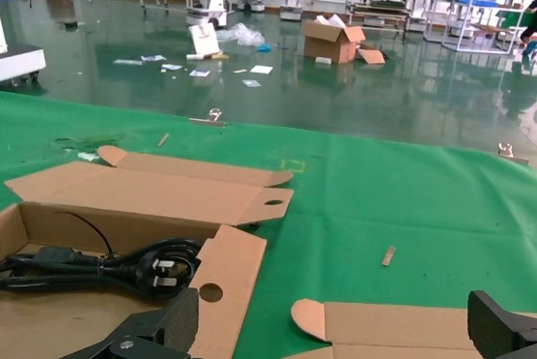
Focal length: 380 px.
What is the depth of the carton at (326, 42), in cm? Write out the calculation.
True size ≈ 57.4 cm
Opposite edges: (306, 40), (355, 46)
Size in pixels = √((355 − 306)² + (46 − 40)²) = 49 px
Depth = focal length × true size / size in pixels = 380 × 57.4 / 49 = 445.1 cm
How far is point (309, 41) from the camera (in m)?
4.350
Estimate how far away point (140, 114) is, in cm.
74.6
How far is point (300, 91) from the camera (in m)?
3.467
